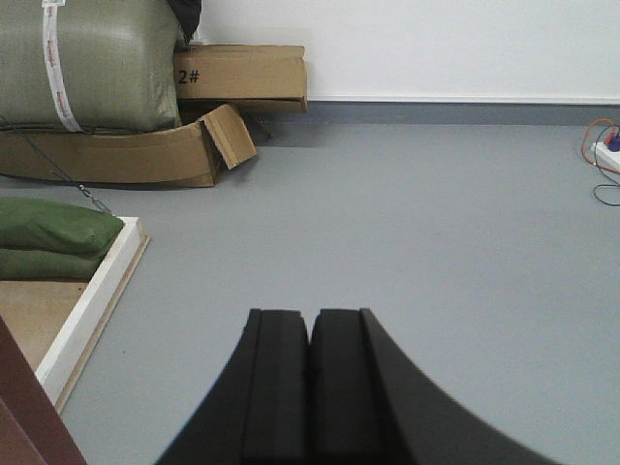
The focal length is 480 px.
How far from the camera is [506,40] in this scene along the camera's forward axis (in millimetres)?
1990

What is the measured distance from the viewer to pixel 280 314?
126 millimetres

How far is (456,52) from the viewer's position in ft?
6.683

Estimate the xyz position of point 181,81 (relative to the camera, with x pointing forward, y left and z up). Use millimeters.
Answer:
(1885, 494, 533)

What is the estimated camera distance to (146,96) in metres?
1.627

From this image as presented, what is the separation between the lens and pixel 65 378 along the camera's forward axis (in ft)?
3.760

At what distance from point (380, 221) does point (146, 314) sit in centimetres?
80.8

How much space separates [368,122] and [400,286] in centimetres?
107.0

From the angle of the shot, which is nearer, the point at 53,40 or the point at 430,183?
the point at 53,40

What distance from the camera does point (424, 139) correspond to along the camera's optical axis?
212.5cm

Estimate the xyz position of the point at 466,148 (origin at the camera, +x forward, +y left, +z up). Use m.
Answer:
(2.048, -0.674, 0.295)

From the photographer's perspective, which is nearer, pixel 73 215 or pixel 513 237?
pixel 73 215

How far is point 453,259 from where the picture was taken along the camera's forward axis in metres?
1.499

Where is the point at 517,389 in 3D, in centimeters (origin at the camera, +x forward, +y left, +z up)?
(113.3, -49.1, -40.3)

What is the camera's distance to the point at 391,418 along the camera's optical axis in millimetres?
86

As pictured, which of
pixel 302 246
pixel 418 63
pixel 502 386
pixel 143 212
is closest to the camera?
pixel 502 386

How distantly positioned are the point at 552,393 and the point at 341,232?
764mm

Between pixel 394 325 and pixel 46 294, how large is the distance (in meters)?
0.992

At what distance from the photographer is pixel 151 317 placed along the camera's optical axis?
1337 mm

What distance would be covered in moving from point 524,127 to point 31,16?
200.3 cm

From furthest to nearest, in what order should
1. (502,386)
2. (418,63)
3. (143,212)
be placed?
1. (418,63)
2. (143,212)
3. (502,386)

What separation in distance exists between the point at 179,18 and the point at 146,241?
0.876 m

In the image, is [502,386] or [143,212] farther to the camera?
[143,212]
